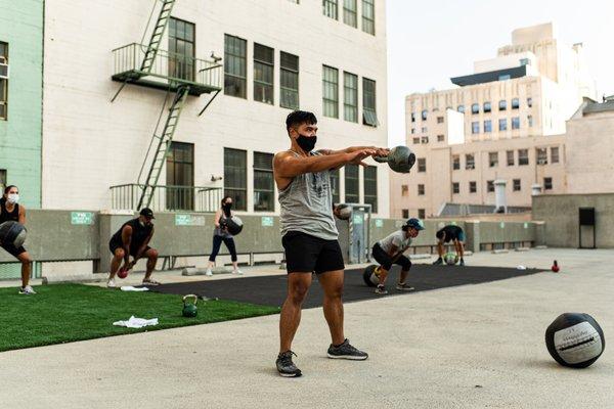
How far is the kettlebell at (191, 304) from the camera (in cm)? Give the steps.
Opposite edges: (190, 294), (190, 317)
Real size ~ 31.3 cm
Size in pixels = 317 - 294 = 23 px
Focal length ~ 620 px
Distance from the camera = focal length * real size / size in pixels = 620 * 31.3 / 23 = 843.7 cm
